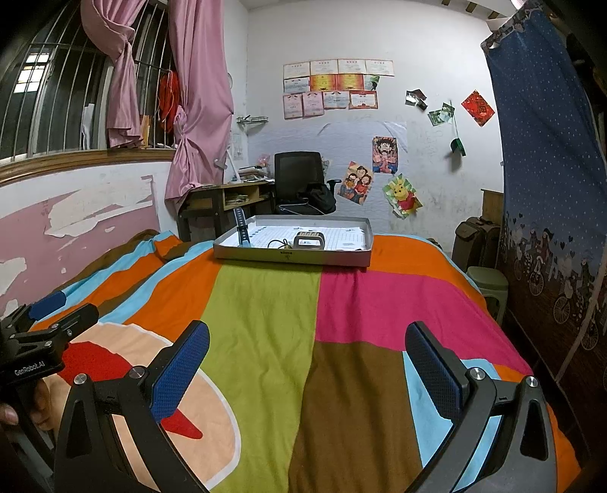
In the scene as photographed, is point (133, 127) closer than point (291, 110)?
Yes

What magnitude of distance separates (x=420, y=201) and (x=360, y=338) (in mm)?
2164

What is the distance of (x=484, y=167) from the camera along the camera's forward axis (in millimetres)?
1768

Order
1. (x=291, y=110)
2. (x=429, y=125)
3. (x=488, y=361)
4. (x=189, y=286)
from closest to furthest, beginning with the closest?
1. (x=488, y=361)
2. (x=189, y=286)
3. (x=429, y=125)
4. (x=291, y=110)

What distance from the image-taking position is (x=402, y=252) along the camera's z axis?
20.04 inches

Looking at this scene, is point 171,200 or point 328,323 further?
point 171,200

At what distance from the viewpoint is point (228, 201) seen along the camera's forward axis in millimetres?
1411

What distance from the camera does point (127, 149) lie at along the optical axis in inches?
34.81

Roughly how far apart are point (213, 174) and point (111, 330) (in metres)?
1.608

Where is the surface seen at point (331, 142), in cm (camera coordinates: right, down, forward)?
(25.3, -112.5, 210.4)

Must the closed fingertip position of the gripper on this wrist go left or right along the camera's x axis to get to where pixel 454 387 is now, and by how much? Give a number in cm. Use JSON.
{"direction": "right", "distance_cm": 5.0}

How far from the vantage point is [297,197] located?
6.321ft

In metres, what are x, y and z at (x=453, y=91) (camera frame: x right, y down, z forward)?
(1.536, -1.699, 1.590)

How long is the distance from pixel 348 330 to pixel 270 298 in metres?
0.158

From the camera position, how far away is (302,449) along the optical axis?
0.191m

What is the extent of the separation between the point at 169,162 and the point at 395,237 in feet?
4.651

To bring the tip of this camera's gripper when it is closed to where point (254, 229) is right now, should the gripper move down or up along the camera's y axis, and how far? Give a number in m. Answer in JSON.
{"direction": "up", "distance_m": 0.114}

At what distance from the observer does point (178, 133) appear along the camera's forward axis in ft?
4.194

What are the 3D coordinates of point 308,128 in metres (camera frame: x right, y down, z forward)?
(0.028, -1.281, 2.105)

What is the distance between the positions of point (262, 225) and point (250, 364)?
0.473 metres

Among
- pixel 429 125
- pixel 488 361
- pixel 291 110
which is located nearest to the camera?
pixel 488 361

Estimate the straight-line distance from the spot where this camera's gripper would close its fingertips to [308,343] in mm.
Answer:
247

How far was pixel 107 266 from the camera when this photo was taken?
0.763 m

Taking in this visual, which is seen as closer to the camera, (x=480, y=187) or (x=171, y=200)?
(x=171, y=200)

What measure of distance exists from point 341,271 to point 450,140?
2268mm

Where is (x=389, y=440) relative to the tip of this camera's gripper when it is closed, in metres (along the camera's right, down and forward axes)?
(0.089, 0.161, 0.049)

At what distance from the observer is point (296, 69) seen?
1895 millimetres
